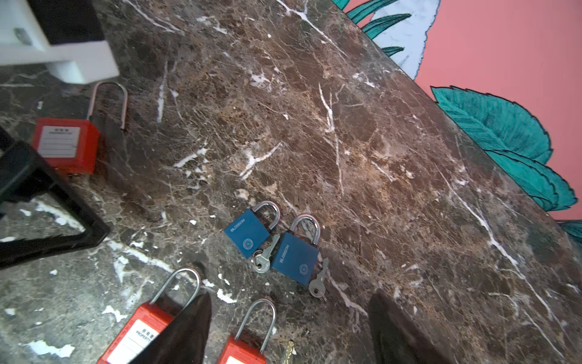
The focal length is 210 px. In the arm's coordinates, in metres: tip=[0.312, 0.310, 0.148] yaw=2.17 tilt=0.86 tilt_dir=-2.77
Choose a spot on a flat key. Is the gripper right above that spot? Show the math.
Flat key: pixel (263, 256)
Where the gripper would land: (254, 285)
Gap right in the picture: about 0.007 m
Gap up in the picture: about 0.027 m
Picture right, in the arm's axes = (cos(yaw), sin(yaw)) = (cos(2.17), sin(2.17)) = (-0.564, 0.826)
Picture up, in the arm's axes = (-sin(yaw), cos(yaw)) = (-0.826, -0.564)
Move = gap right * picture right + gap up * picture up = 0.007 * (-0.564, 0.826) + 0.027 * (-0.826, -0.564) = (-0.026, -0.009) m
Goal = tip + move = (0.312, 0.310) + (-0.026, -0.009) = (0.286, 0.301) m
Length of the move = sqrt((-0.026)^2 + (-0.009)^2) = 0.028 m
Lined up (within 0.02 m)? 0.028 >= 0.02, so no
